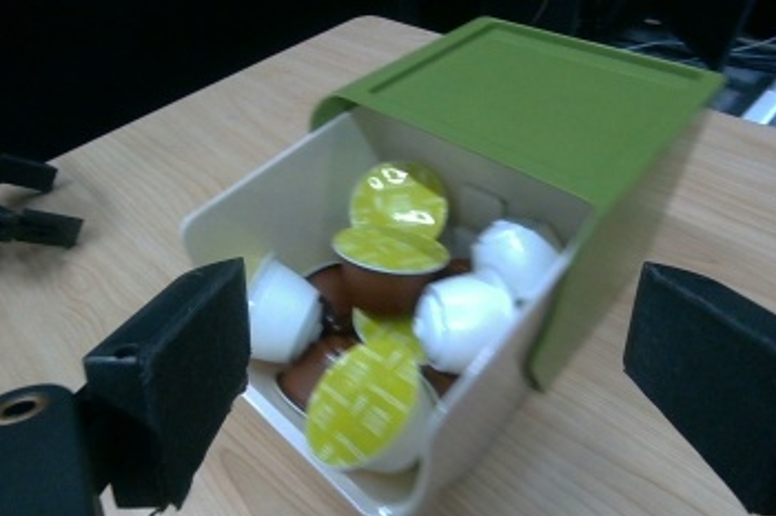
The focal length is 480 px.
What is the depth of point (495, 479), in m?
0.228
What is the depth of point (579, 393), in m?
0.254
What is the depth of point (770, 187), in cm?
35.4
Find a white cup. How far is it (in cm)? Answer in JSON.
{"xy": [284, 304], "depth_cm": 20.9}
